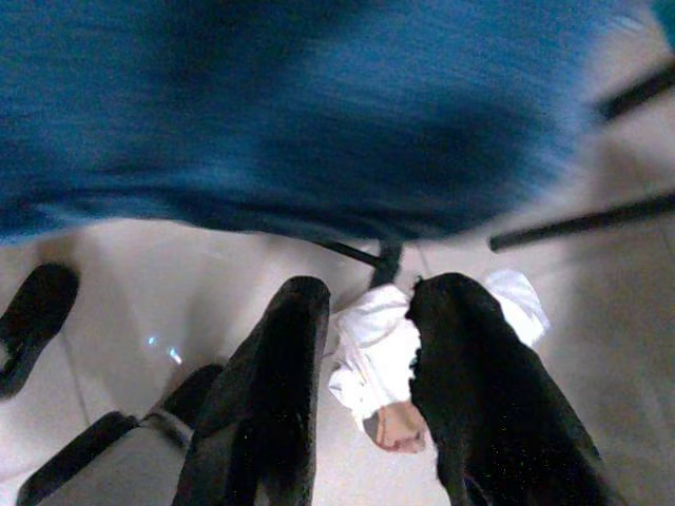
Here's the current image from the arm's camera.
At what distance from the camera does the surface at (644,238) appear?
90.7 centimeters
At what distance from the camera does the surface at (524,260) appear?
82.4 centimeters
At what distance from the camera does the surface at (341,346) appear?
67.1 centimeters
